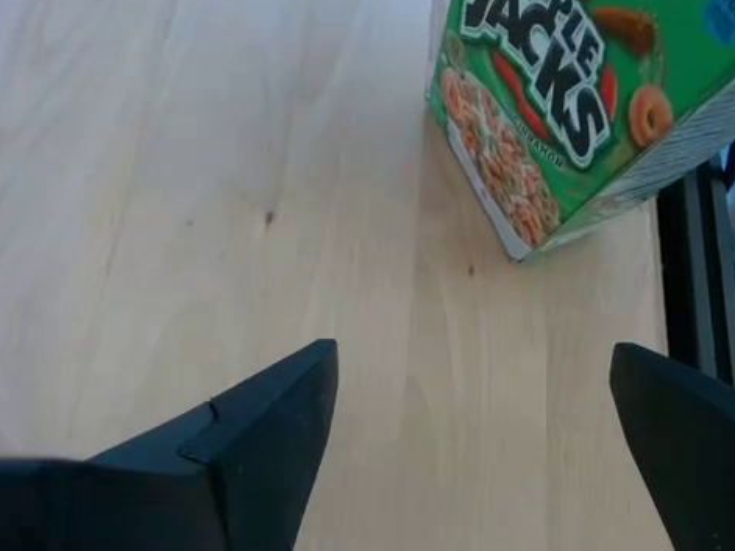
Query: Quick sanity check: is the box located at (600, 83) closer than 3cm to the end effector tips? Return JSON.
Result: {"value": false}
